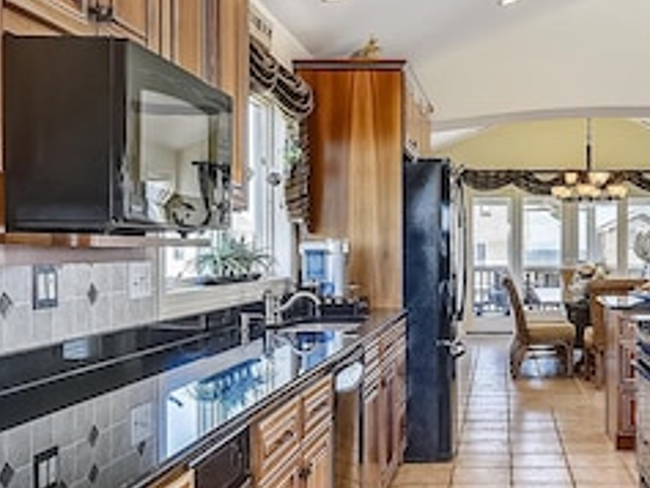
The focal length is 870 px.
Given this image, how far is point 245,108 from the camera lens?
10.3ft

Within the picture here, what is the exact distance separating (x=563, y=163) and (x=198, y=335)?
935cm

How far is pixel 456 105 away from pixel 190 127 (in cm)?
478

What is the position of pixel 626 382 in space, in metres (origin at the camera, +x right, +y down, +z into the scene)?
(1.84, 0.85, 5.06)

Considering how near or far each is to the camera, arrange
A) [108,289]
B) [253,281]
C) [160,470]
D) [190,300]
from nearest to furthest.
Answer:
[160,470] < [108,289] < [190,300] < [253,281]

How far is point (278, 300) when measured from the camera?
4.11m

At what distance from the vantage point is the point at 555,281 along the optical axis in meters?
11.9

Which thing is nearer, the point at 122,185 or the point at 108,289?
the point at 122,185

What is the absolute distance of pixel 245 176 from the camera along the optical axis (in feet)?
10.5

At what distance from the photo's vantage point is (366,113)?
4.86 metres

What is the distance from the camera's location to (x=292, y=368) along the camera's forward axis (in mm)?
2536

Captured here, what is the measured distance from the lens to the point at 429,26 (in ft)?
17.8

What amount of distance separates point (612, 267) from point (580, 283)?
296 centimetres

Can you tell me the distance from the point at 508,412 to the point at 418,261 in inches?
79.8

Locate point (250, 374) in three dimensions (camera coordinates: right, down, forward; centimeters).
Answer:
(-19, 36, 247)

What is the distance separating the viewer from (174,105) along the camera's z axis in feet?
6.98

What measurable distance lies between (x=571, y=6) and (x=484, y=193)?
5551mm

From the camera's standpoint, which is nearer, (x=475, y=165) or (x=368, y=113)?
(x=368, y=113)

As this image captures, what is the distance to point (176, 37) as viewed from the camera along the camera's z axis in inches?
99.4

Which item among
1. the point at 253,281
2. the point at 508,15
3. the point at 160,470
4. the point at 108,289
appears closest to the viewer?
the point at 160,470

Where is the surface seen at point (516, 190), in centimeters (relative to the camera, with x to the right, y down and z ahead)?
(269, -75, 1190)

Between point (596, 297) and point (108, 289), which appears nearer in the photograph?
point (108, 289)

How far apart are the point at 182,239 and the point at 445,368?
2.80 meters
